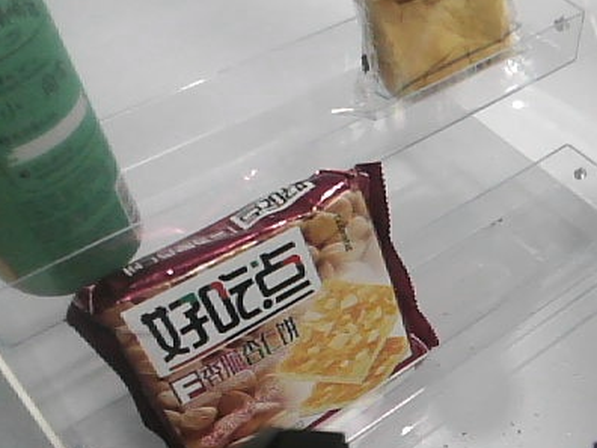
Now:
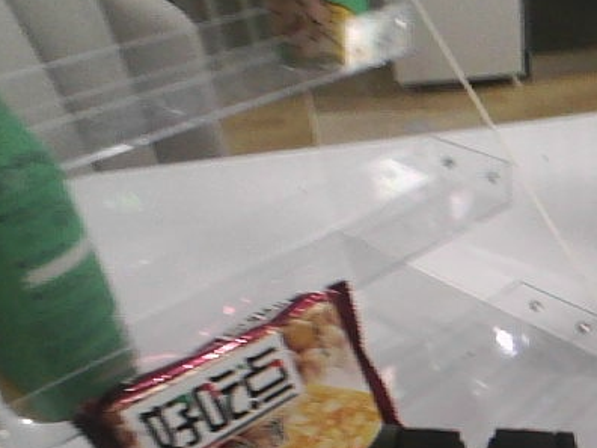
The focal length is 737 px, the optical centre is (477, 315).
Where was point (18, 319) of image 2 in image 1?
[5, 198]
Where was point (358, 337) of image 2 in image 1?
[386, 224]
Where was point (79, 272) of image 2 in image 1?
[73, 142]
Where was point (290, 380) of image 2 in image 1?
[306, 277]
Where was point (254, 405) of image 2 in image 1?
[266, 303]
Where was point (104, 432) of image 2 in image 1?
[103, 332]
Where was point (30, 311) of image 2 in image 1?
[18, 191]
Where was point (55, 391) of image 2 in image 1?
[48, 272]
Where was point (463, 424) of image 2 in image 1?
[481, 303]
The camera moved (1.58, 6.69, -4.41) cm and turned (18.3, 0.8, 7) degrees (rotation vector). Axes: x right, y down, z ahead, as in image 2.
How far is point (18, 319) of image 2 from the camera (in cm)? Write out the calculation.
In image 1: (5, 198)
Lens distortion: small
With the camera's turn undone = (5, 198) rotated by (-18.3, -0.8, -7) degrees = (-12, 496)
Disparity in y = 496 - 319 = 177 px
Pixels from centre = 496 - 315 = 181 px
Depth = (focal length * move down - pixels from centre * move ahead) / disparity = (737 * 6.69 - 181 * (-4.41)) / 177 = (4930.53 - (-798.21)) / 177 = 5728.74 / 177 = 32.4 cm
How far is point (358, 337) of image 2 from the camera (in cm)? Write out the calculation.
In image 1: (386, 224)
Lens distortion: small
With the camera's turn undone = (386, 224) rotated by (-18.3, -0.8, -7) degrees = (378, 474)
Disparity in y = 474 - 337 = 137 px
Pixels from centre = 474 - 315 = 159 px
Depth = (focal length * move down - pixels from centre * move ahead) / disparity = (737 * 6.69 - 159 * (-4.41)) / 137 = (4930.53 - (-701.19)) / 137 = 5631.72 / 137 = 41.1 cm
